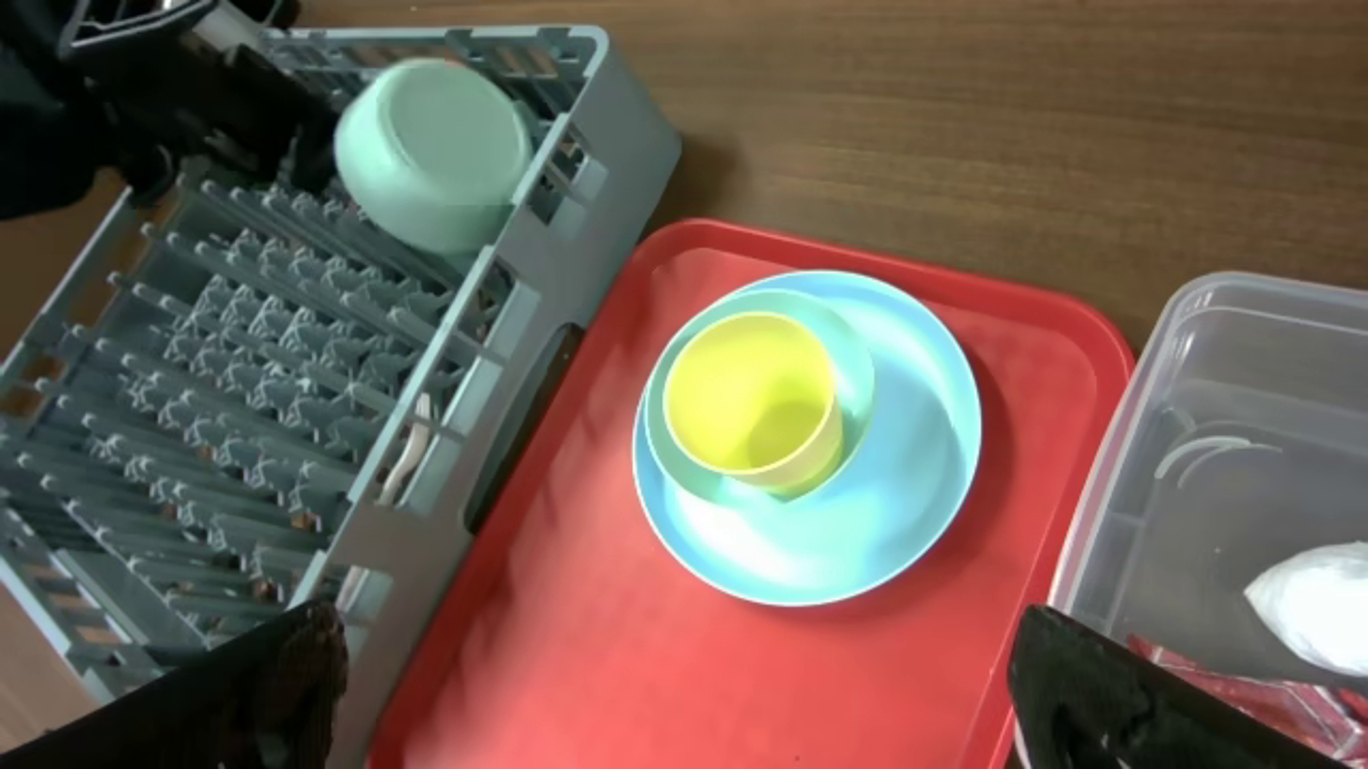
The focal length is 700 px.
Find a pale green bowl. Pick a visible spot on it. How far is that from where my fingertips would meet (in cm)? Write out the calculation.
Where the fingertips would meet: at (676, 636), depth ~ 9.5 cm
Pale green bowl: at (434, 157), depth ~ 40.1 cm
Forward = object depth - fingertip depth = 40.1 - 9.5 = 30.6 cm
Right of the fingertips ~ -14.1 cm
Down from the fingertips ~ -16.6 cm
Straight-line distance = sqrt(forward**2 + right**2 + down**2) = sqrt(30.6**2 + (-14.1)**2 + (-16.6)**2) = 37.6 cm
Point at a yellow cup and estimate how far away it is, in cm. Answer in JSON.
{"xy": [747, 400], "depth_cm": 35.2}
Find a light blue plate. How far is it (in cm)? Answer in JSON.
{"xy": [898, 492], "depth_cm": 34.4}
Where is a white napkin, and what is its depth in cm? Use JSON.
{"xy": [1315, 599], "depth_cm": 24.3}
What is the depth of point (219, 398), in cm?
58.2
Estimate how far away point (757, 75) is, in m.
0.504
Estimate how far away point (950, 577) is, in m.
0.323
